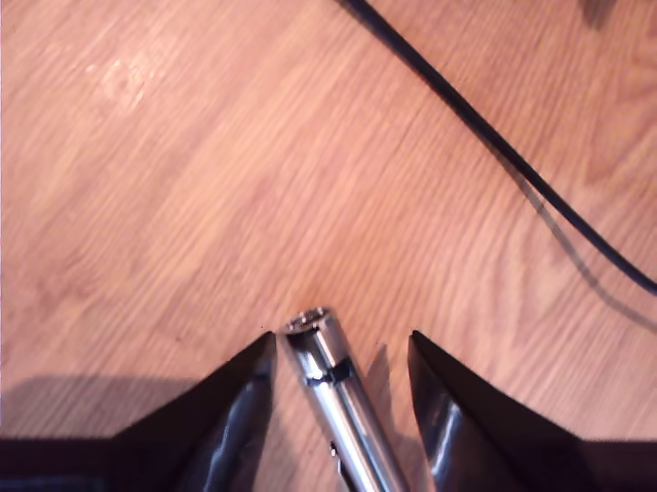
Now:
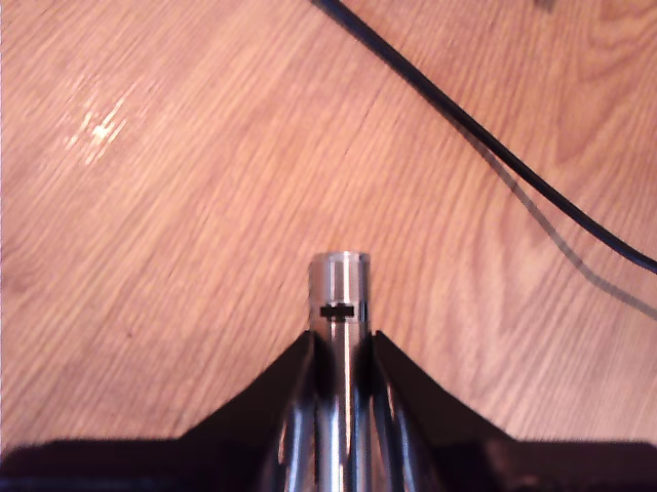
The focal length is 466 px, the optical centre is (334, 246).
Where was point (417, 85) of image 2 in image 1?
[455, 107]
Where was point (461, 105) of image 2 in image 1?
[498, 126]
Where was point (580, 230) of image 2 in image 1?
[598, 253]
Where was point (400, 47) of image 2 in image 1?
[443, 66]
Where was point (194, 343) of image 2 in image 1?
[234, 348]
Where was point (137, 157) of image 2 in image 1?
[189, 175]
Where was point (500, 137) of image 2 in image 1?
[532, 158]
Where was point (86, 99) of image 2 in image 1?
[145, 119]
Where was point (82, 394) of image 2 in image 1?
[136, 390]
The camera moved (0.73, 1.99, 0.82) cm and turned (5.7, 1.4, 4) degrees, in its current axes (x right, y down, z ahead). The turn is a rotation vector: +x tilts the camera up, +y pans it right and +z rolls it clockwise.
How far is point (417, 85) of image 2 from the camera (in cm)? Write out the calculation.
In image 1: (455, 107)
Lens distortion: small
With the camera's turn undone = (455, 107) rotated by (-5.7, -1.4, -4) degrees = (432, 149)
Disparity in y = 149 − 85 = 64 px
Pixels from centre = 149 − 246 = -97 px
Depth = (focal length × move down − pixels from centre × move ahead) / disparity = (466 × 1.99 − (-97) × 0.82) / 64 = (927.34 − (-79.54)) / 64 = 1006.88 / 64 = 15.7 cm
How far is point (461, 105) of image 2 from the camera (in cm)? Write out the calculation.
In image 1: (498, 126)
Lens distortion: small
With the camera's turn undone = (498, 126) rotated by (-5.7, -1.4, -4) degrees = (475, 165)
Disparity in y = 165 − 105 = 60 px
Pixels from centre = 165 − 246 = -81 px
Depth = (focal length × move down − pixels from centre × move ahead) / disparity = (466 × 1.99 − (-81) × 0.82) / 60 = (927.34 − (-66.42)) / 60 = 993.76 / 60 = 16.6 cm
